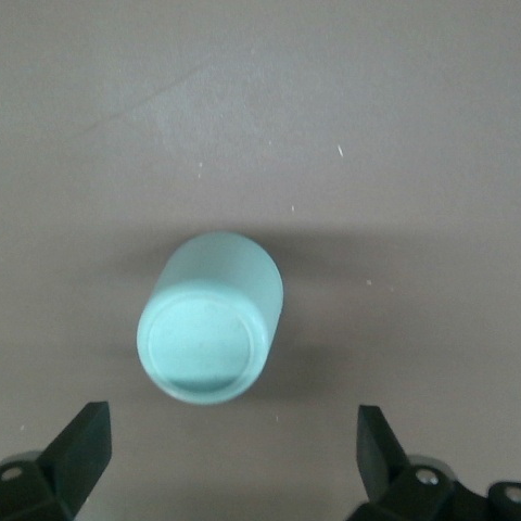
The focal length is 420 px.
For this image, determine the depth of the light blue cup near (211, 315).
Approx. 171 millimetres.

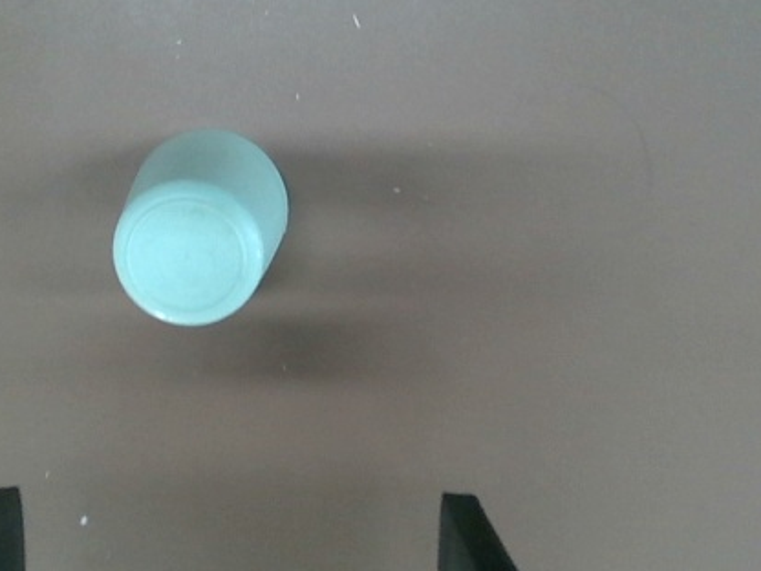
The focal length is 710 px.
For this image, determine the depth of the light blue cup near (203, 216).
Approx. 255 millimetres.

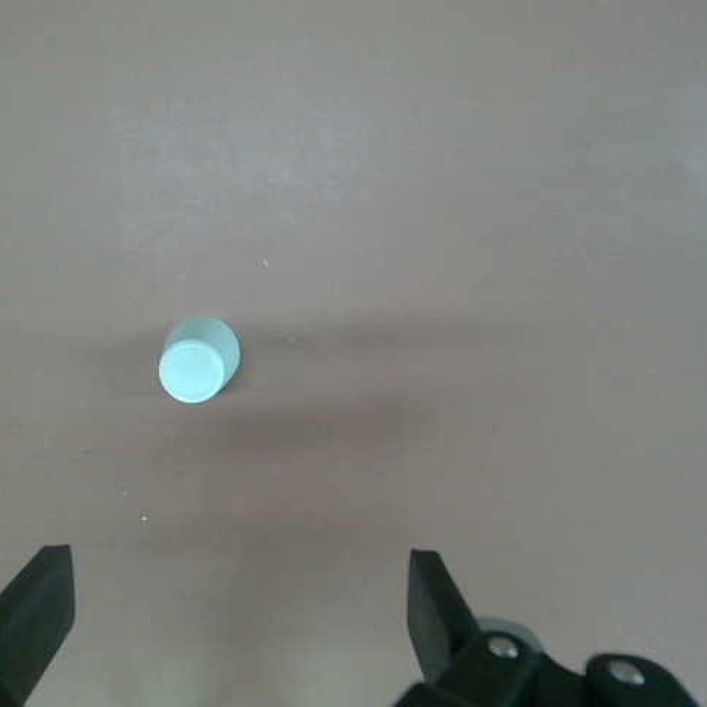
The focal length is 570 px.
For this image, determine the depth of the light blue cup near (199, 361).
Approx. 488 millimetres.

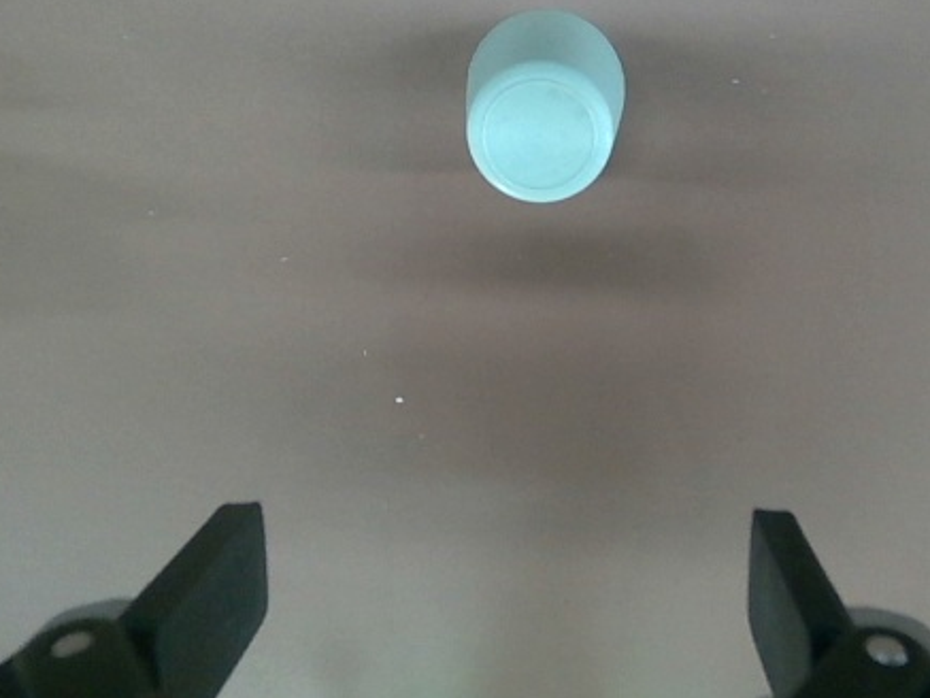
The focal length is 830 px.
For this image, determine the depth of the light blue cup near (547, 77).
Approx. 306 millimetres.

